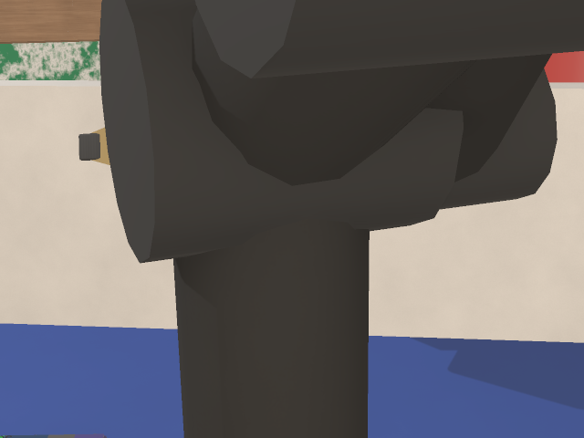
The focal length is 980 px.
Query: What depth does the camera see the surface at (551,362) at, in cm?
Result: Approx. 53.8 centimetres
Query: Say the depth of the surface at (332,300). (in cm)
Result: Approx. 27.1 centimetres
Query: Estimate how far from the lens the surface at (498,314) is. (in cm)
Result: Approx. 68.8 centimetres
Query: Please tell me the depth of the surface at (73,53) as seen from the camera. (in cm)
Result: Approx. 377.7 centimetres
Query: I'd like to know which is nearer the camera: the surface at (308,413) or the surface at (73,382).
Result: The surface at (308,413)
